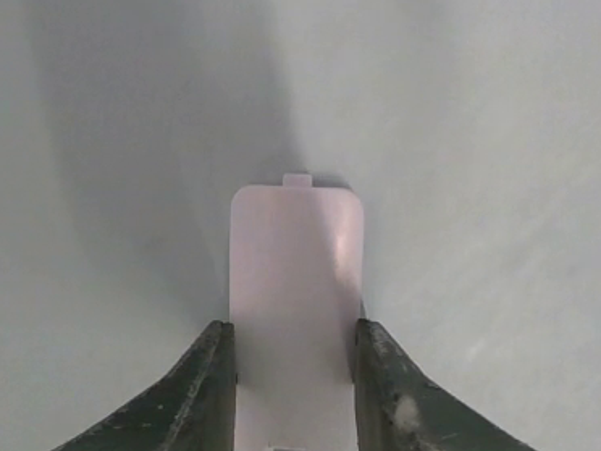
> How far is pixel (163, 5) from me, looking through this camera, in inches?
5.4
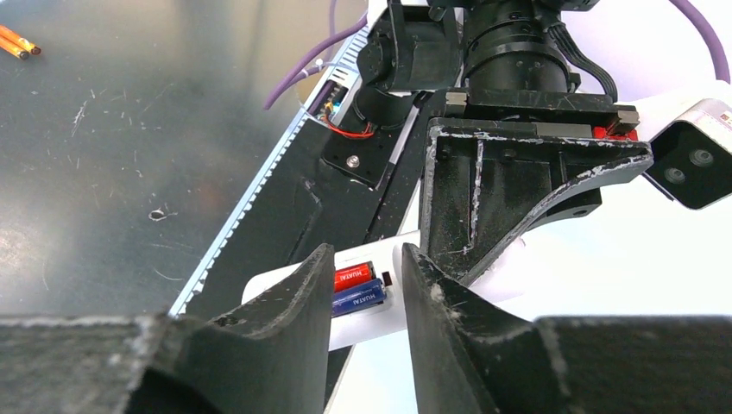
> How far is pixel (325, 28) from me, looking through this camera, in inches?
20.0
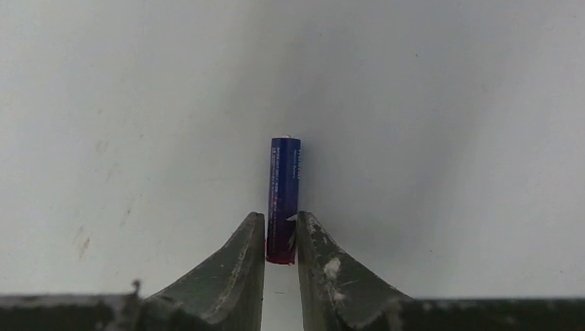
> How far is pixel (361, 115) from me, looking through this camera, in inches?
5.7
